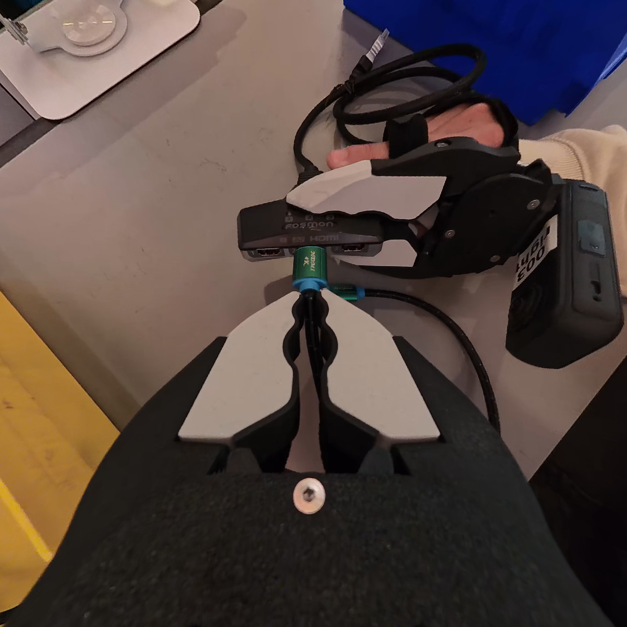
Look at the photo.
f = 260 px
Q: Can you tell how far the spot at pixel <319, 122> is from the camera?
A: 28.4cm
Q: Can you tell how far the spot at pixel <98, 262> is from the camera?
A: 26.1cm
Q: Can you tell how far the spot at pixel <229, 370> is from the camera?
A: 8.1cm
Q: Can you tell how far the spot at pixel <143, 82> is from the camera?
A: 30.6cm
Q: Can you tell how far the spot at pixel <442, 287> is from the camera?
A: 24.2cm
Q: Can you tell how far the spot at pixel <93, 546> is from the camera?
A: 4.6cm
